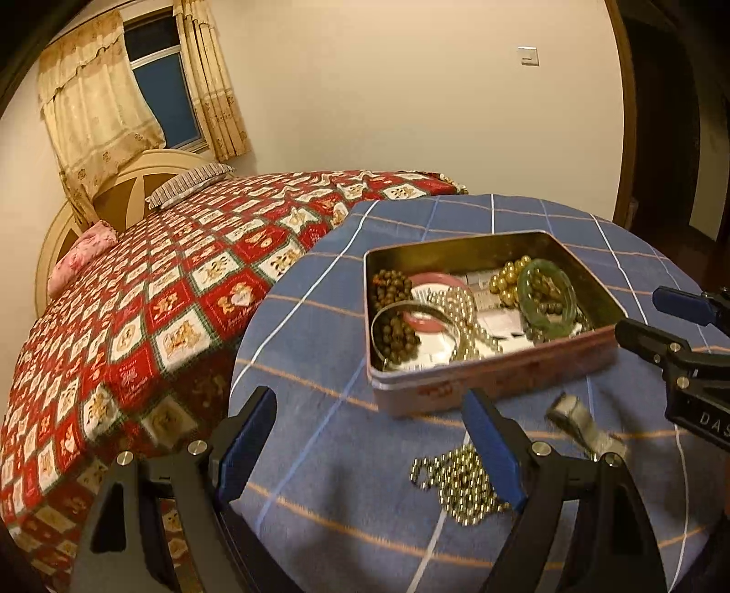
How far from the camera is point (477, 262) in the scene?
280mm

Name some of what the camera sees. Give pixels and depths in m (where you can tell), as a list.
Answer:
- bed (151, 310): 0.353 m
- green bangle (547, 299)
- gold bead chain (456, 478)
- table (329, 447): 0.164 m
- pink metal tin (493, 373): 0.157 m
- silver bangle (402, 314)

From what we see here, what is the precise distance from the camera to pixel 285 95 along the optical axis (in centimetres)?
178.9

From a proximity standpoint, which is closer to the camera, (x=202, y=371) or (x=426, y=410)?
(x=426, y=410)

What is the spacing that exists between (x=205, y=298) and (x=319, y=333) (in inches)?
8.62

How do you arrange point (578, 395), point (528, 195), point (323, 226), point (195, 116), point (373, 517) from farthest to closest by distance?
point (195, 116), point (528, 195), point (323, 226), point (578, 395), point (373, 517)

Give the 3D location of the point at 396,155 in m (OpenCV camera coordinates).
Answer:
(0.185, -1.016, 1.583)

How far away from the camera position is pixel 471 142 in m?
1.204

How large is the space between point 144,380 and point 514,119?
1.576 metres

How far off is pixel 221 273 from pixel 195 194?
1.551 metres

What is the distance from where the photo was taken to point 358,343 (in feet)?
0.786

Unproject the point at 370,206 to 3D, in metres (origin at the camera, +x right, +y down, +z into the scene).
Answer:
(0.004, -0.167, 0.414)

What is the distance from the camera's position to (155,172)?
4.588 feet

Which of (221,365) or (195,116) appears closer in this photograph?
(221,365)

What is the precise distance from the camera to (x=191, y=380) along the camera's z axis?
30.8cm

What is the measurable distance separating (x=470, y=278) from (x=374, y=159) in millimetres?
1767

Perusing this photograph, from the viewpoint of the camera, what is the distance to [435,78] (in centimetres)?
105.9

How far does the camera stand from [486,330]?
21.1 cm
